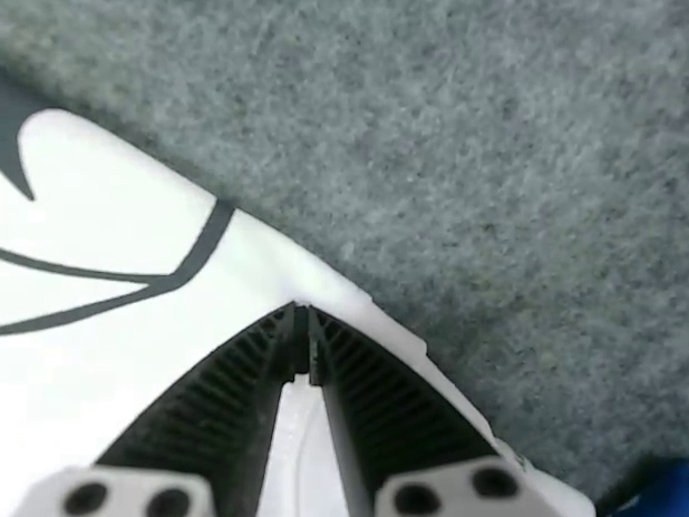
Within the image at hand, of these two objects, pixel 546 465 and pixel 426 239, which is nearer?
pixel 426 239

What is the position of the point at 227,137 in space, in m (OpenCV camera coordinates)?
(-0.024, -0.025, 0.105)

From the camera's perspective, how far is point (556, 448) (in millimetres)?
139

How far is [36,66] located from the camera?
0.327 feet

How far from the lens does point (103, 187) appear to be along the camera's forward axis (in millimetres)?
106

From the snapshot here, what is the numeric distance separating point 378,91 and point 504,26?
0.087ft

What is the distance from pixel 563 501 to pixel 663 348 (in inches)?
1.96

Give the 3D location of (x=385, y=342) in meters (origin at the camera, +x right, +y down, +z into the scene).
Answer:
(0.010, 0.021, 0.124)

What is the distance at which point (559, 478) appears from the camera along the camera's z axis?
14.3cm

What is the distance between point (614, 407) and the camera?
0.133 meters

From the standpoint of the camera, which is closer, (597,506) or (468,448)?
(468,448)

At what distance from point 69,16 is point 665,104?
11.9 centimetres

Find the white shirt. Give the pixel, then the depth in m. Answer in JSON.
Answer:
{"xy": [91, 338], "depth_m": 0.119}

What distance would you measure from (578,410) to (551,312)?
0.031 meters

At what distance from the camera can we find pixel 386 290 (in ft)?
0.393

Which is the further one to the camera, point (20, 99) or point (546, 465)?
point (546, 465)

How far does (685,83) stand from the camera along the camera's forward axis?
0.333ft

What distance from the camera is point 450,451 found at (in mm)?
85
